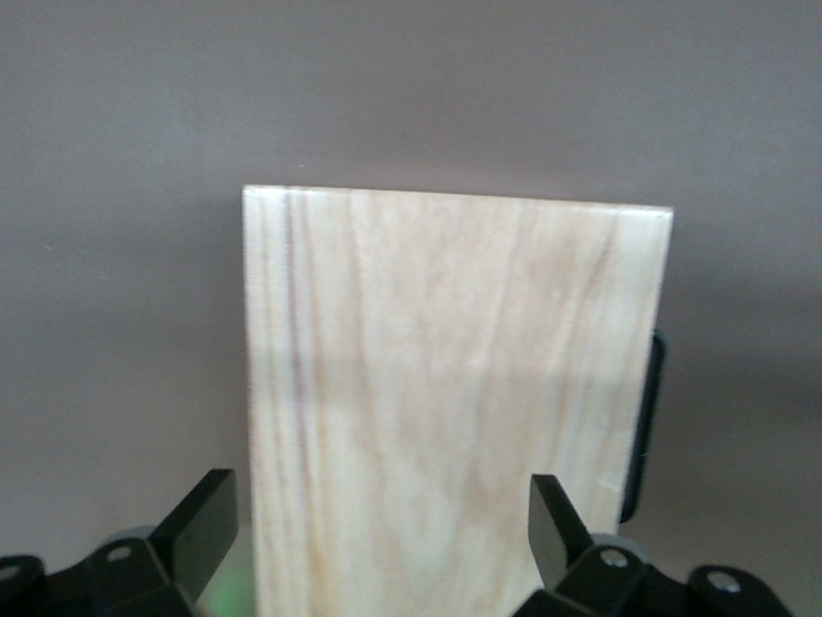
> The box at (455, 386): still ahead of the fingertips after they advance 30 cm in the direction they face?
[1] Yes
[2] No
2
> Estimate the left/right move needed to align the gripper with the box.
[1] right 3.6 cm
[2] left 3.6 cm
1
